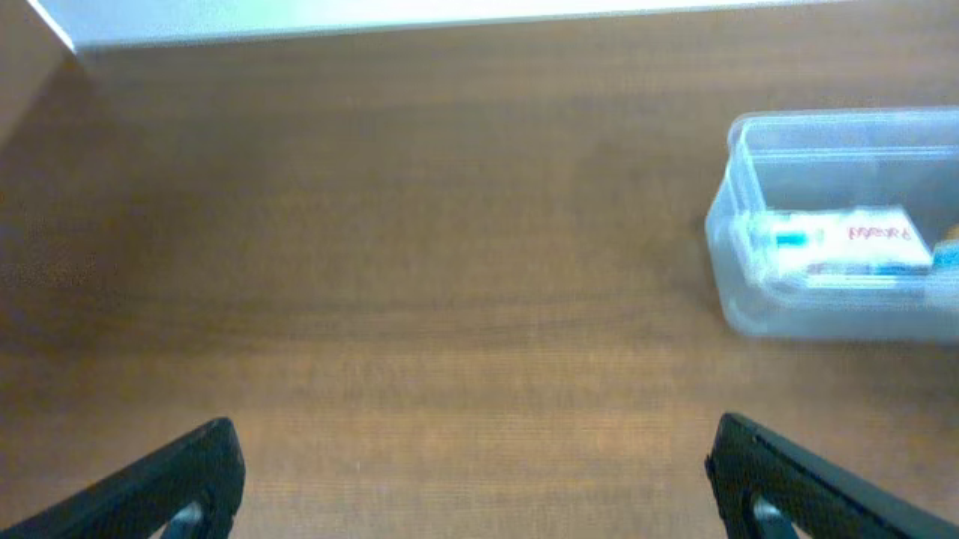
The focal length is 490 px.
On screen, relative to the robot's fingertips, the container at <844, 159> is higher.
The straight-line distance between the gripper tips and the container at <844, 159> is 393 mm.
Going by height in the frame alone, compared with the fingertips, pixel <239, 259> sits higher.
